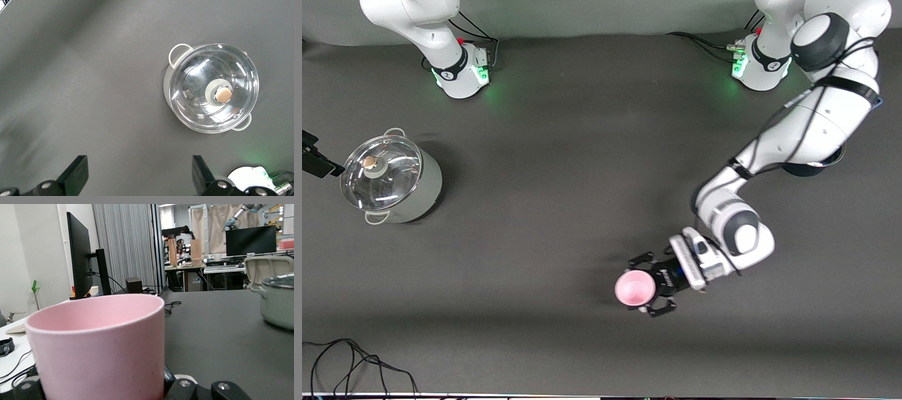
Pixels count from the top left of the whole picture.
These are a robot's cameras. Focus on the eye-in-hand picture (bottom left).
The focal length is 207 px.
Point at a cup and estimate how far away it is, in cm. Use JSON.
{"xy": [98, 355], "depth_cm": 7.9}
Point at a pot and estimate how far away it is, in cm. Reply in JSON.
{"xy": [278, 302], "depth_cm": 62.6}
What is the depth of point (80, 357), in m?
0.078
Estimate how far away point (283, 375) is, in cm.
43.9
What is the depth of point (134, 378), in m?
0.086
